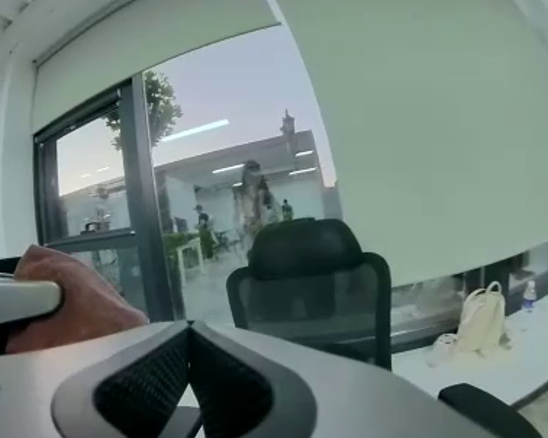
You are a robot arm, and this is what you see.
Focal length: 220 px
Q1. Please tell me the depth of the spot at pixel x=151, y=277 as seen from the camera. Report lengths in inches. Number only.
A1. 36.2

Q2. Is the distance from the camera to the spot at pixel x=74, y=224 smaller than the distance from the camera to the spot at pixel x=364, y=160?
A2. nope

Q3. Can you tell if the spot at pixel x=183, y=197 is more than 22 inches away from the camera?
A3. yep

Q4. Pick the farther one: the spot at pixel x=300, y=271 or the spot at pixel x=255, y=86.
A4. spot at pixel x=255, y=86

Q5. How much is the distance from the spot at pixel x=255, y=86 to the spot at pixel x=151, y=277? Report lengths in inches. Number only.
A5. 40.2

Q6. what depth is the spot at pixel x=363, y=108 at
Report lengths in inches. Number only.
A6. 32.9

